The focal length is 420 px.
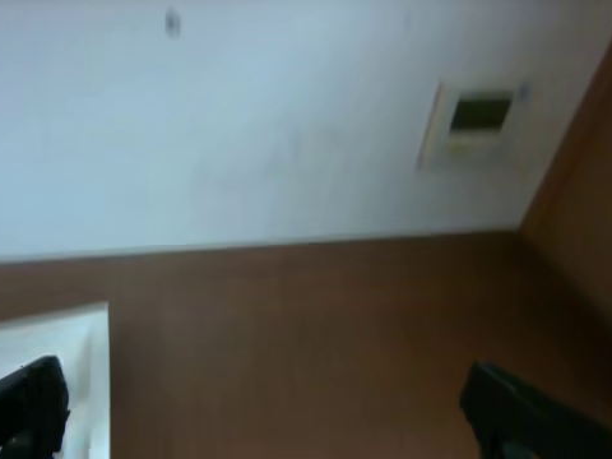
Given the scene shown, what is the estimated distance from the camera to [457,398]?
508 millimetres

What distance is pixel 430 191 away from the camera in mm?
694

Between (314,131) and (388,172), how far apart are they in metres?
0.144

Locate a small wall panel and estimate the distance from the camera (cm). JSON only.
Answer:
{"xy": [477, 117], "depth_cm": 62.9}

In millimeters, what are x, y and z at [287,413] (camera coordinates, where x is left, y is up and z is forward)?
(22, -208, 467)

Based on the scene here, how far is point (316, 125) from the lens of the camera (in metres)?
0.572

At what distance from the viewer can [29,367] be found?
79 mm

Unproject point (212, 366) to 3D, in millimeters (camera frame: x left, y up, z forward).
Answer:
(117, -170, 504)

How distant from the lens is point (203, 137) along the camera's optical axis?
542 millimetres

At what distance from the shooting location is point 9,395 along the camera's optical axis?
0.227 ft

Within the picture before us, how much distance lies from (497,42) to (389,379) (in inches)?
17.91

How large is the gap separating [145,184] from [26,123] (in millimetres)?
163

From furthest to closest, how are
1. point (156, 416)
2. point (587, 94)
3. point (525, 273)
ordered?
point (525, 273), point (587, 94), point (156, 416)

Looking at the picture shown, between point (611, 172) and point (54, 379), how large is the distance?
29.28 inches

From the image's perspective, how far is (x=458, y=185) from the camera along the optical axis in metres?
0.699

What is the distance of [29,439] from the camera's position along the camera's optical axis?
0.077 meters

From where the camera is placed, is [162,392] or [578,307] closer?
[162,392]

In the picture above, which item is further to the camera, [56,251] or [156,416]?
[56,251]
